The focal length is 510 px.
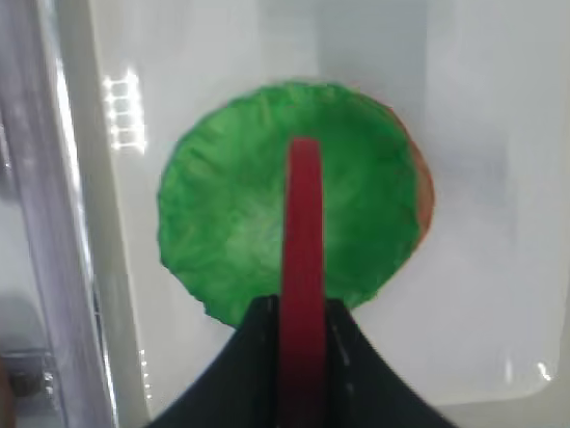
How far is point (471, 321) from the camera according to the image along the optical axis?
272 millimetres

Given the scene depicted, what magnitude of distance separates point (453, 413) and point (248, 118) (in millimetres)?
200

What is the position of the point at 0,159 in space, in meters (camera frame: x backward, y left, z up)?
(-0.238, 0.131, 0.025)

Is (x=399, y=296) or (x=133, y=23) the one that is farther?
(x=399, y=296)

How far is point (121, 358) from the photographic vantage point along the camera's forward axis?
262 millimetres

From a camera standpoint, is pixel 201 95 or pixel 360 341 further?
pixel 201 95

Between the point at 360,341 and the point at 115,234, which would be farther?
the point at 115,234

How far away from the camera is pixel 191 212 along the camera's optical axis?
22.6 centimetres

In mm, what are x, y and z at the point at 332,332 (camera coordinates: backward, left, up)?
(-98, -9, -23)

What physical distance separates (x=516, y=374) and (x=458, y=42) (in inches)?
7.16

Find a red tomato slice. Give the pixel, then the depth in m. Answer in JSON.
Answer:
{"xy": [302, 245], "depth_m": 0.100}

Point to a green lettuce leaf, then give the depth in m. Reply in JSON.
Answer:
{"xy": [232, 213], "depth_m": 0.226}

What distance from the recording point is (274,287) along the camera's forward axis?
0.783 feet

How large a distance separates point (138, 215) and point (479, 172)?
0.17 m

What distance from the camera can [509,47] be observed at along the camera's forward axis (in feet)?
0.76

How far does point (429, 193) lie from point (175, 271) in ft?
0.40

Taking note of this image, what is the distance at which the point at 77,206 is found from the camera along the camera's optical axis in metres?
0.24

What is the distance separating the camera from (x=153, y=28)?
0.22 metres

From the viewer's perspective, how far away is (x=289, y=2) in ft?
0.73
